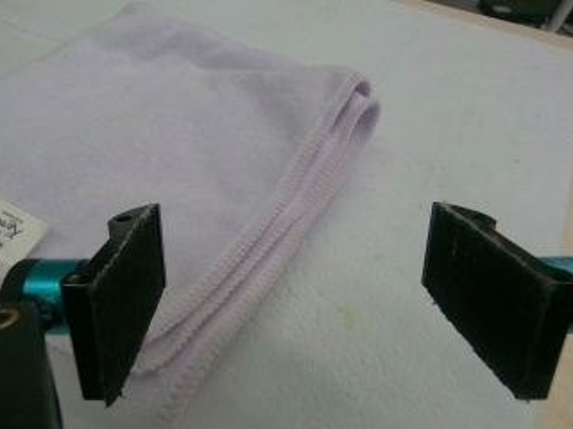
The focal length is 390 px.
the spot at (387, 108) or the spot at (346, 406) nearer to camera spot at (346, 406)
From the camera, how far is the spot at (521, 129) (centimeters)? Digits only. 25.2
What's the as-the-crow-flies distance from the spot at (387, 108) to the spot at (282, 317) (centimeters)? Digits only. 16.2
